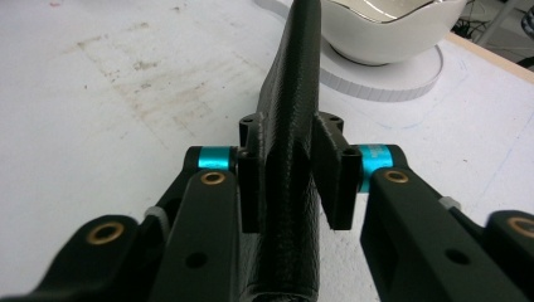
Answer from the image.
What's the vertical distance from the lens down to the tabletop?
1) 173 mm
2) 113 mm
1
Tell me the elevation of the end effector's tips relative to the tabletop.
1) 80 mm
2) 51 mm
1
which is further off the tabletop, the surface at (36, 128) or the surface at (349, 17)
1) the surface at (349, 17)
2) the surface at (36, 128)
1
